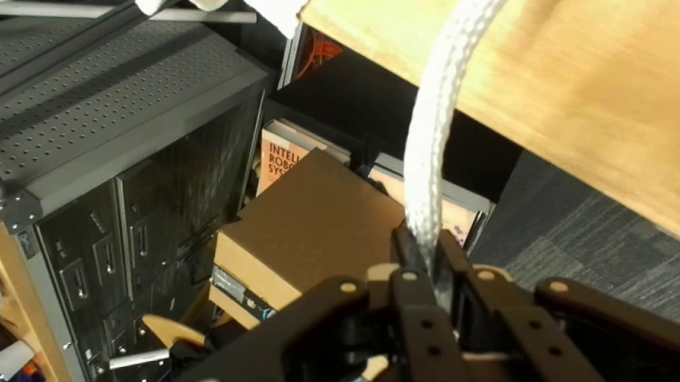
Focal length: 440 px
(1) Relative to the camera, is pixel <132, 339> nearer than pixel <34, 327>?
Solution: no
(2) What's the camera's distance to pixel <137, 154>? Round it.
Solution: Looks like 1.0 m.
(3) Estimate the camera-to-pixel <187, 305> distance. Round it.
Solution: The camera is 1.8 m from pixel <187, 305>.
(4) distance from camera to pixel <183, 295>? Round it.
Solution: It's 1.7 m away.
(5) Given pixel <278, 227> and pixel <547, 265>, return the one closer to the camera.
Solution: That would be pixel <278, 227>.
